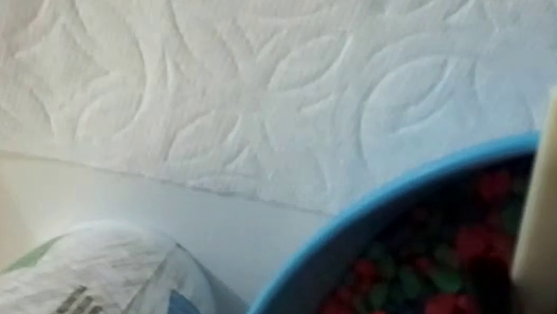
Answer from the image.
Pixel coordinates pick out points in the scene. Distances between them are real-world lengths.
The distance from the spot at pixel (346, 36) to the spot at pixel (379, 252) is 2.2 inches.
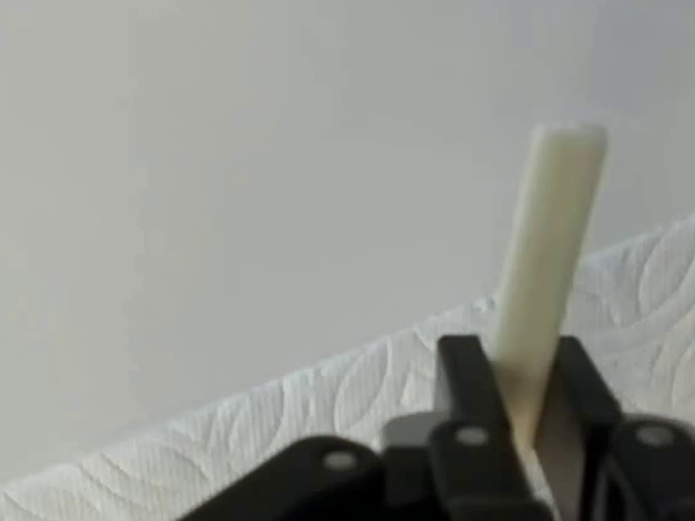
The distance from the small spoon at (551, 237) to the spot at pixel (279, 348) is 3.6 inches.
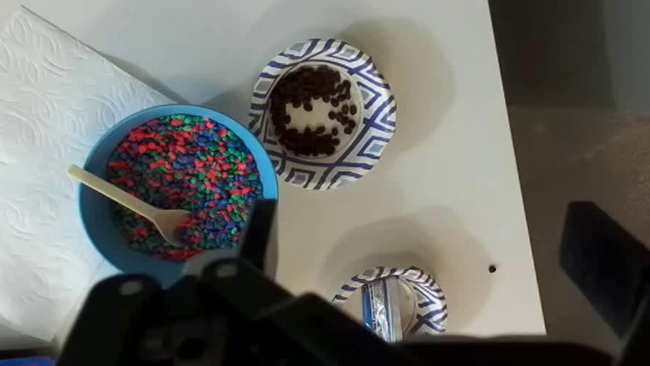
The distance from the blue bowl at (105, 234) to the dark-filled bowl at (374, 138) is 10.8 inches.
